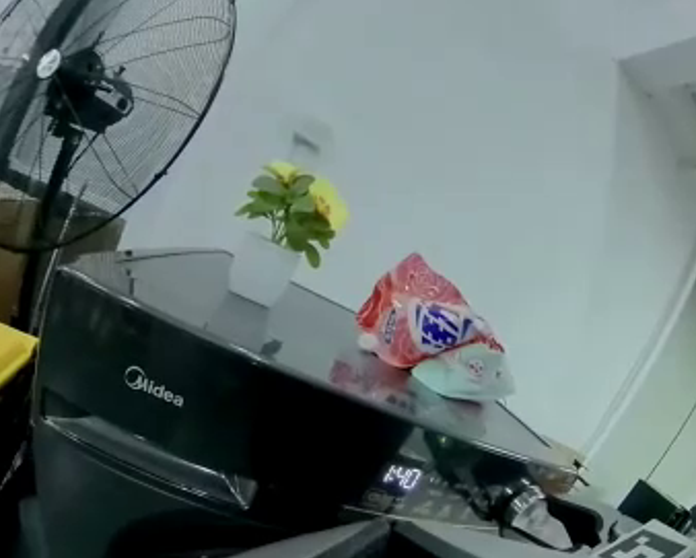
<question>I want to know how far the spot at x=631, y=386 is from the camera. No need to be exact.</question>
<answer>Close to 128cm.</answer>
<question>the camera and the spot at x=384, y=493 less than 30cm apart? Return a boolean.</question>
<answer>True</answer>
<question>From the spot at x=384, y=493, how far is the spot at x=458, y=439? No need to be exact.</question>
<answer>Just about 8cm.</answer>
